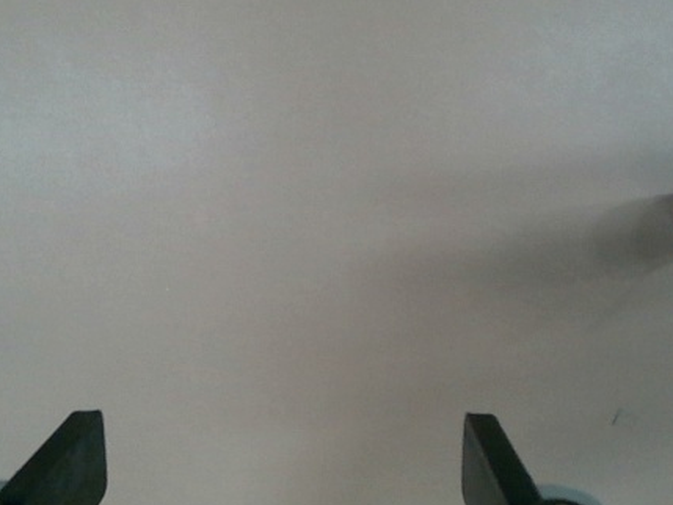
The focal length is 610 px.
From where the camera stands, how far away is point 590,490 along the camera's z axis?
0.687 meters

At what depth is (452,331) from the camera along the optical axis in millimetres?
647

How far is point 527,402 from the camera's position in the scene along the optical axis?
26.18 inches

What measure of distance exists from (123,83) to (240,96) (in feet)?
0.381

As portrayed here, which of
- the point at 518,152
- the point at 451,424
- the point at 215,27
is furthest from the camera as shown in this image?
the point at 451,424

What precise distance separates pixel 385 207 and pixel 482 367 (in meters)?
0.201

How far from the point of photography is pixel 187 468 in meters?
0.659

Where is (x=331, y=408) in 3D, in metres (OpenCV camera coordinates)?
(-0.005, 0.165, 0.655)

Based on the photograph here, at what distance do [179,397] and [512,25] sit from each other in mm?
510

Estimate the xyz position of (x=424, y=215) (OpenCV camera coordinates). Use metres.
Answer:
(0.089, -0.038, 0.623)

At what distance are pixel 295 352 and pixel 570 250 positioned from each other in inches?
12.01

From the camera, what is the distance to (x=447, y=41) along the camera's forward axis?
1.946 ft

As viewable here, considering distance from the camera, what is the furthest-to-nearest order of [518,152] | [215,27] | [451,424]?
[451,424]
[518,152]
[215,27]

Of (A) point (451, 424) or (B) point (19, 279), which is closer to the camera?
(B) point (19, 279)

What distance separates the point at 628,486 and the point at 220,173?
1.836 feet

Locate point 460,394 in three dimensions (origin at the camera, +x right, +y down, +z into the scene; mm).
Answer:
(132, 150, 659)

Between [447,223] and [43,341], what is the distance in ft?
1.430

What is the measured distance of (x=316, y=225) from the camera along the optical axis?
2.031ft

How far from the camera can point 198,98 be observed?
0.591 meters

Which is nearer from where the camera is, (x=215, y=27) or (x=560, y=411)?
(x=215, y=27)

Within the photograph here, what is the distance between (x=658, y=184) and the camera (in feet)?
2.067

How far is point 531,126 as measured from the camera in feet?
2.009

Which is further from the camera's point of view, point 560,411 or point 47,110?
point 560,411
